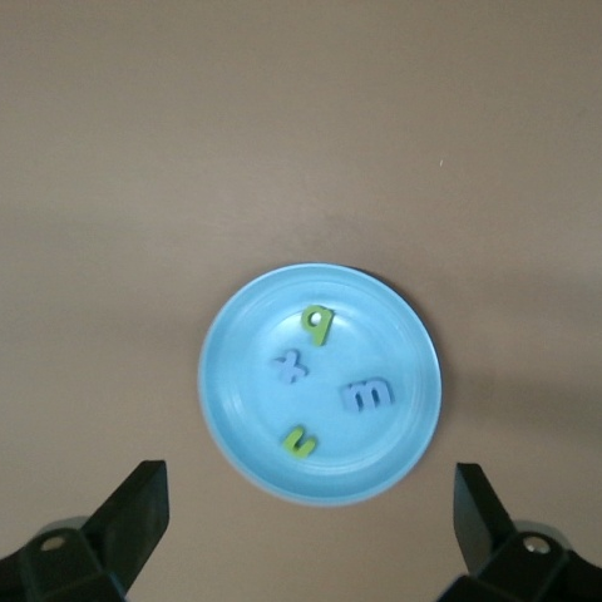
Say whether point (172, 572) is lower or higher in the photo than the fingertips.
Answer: lower
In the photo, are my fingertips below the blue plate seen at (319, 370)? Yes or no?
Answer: yes
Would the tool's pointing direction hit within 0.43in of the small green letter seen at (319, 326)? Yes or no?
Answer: no
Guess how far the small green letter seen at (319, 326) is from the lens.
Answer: 16.0in
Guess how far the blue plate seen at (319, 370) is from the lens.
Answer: 16.3in
